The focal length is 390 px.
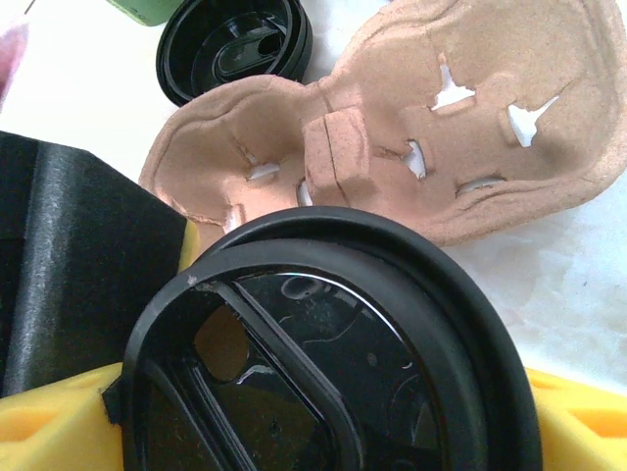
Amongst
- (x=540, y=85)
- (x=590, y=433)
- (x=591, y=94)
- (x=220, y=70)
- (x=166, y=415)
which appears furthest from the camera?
(x=220, y=70)

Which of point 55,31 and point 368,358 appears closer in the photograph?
point 368,358

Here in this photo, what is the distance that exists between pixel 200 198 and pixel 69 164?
144 millimetres

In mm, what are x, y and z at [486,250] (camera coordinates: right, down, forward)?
(77, 5, 172)

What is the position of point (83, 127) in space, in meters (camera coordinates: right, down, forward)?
(-0.184, -0.090, 0.305)

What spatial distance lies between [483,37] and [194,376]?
0.171 m

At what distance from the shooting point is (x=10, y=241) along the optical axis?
71 mm

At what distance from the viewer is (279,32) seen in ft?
0.712

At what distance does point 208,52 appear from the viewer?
0.770 feet

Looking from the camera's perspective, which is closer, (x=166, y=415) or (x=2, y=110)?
(x=166, y=415)

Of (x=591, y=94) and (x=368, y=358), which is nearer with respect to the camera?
(x=368, y=358)

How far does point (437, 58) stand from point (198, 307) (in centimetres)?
15.2

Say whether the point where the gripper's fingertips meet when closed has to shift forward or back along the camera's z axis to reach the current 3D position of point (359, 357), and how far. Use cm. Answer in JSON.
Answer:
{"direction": "back", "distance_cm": 2.4}

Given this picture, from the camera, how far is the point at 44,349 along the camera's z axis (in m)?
0.076

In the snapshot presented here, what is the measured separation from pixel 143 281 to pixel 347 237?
51mm

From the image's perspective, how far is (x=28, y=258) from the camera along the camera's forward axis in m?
0.074

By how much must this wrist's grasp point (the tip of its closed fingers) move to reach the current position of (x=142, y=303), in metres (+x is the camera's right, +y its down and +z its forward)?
(-0.043, -0.020, 0.001)

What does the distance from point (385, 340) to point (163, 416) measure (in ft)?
0.168

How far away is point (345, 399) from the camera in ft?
0.230

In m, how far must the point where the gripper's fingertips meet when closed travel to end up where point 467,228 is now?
0.078

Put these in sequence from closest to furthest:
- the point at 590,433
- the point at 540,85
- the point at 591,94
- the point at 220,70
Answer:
1. the point at 590,433
2. the point at 591,94
3. the point at 540,85
4. the point at 220,70

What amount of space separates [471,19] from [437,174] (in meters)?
0.065

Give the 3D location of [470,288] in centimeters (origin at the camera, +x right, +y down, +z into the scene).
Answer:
(2.9, 0.9, 7.0)

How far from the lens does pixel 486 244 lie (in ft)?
0.564

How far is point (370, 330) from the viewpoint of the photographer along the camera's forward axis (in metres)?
0.068

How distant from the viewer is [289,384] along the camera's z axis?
0.074m

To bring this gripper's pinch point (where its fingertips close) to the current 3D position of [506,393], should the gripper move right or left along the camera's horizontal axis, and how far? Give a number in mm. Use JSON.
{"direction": "right", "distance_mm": 33}
